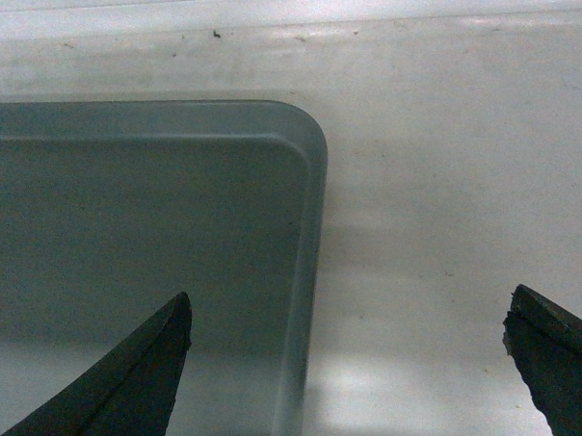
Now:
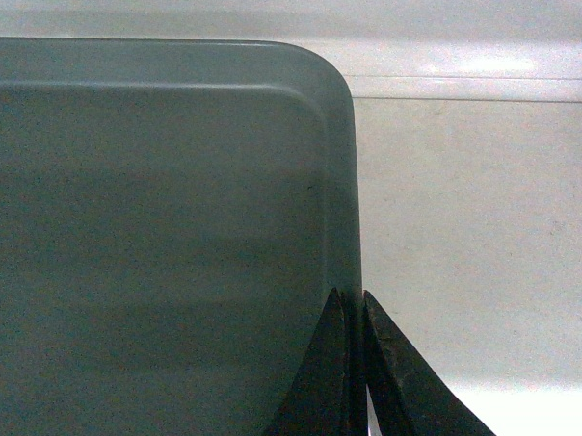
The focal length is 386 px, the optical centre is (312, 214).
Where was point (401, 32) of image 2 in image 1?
out of view
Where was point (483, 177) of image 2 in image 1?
[574, 95]
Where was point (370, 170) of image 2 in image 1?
[416, 94]
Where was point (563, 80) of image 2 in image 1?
out of view
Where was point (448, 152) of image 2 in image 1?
[522, 68]
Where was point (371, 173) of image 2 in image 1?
[417, 97]
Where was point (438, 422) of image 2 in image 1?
on the gripper
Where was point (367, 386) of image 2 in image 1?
on the gripper
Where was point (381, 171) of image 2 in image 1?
[430, 94]
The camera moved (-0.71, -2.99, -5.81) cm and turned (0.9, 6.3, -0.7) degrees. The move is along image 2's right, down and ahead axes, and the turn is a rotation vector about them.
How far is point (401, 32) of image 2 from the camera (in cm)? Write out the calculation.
Match in image 1: out of view, so can't triangulate
Depth by eye ≈ 27.2 cm
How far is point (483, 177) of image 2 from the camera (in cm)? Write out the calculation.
Match in image 1: (574, 95)
Lens distortion: small
Corrected for the turn = (574, 95) rotated by (-0.9, -6.3, 0.7) degrees = (516, 112)
Parallax in y = 112 - 177 = -65 px
Pixels from centre = 112 - 214 = -102 px
Depth = (focal length · move down - pixels from centre · move ahead) / parallax = (386 · (-2.99) - (-102) · (-5.81)) / (-65) = (-1154.14 - 592.62) / (-65) = -1746.76 / (-65) = 26.9 cm
